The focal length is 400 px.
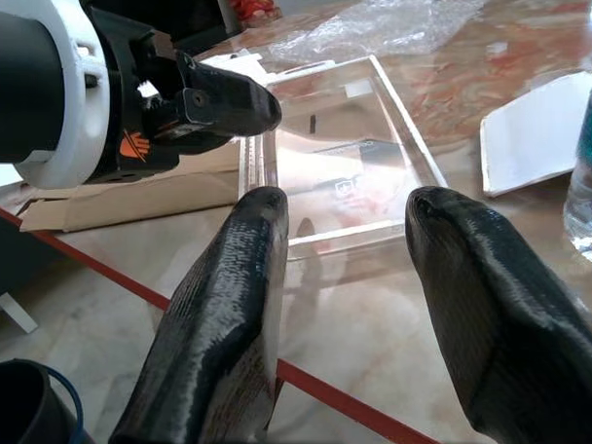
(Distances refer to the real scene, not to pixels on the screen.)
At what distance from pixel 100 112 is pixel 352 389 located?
132mm

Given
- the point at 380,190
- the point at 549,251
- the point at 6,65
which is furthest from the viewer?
the point at 380,190

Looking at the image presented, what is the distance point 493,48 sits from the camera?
0.407 m

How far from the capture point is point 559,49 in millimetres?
366

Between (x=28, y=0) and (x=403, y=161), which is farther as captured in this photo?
(x=403, y=161)

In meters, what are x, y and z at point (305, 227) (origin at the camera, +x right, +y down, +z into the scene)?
(0.005, 0.003, 0.236)

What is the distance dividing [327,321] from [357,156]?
134 millimetres

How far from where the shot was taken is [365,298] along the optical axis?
18.6 cm

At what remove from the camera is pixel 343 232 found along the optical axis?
21.8cm

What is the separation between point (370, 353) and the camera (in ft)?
0.533

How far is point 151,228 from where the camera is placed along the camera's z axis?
277mm

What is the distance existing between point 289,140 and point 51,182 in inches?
8.16

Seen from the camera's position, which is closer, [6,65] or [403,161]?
[6,65]

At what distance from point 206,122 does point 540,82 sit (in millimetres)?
302

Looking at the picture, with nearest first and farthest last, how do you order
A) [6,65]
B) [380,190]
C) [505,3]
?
1. [6,65]
2. [380,190]
3. [505,3]

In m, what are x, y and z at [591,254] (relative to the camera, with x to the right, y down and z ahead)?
(0.130, 0.014, 0.174)

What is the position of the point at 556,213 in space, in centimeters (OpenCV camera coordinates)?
(13.1, -0.4, 19.9)

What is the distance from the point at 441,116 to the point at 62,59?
271 mm

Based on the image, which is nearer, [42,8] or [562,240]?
[42,8]

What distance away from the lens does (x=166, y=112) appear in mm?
136

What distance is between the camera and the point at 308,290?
0.649ft

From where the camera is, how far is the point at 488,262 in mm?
62

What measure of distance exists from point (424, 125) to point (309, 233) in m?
0.141
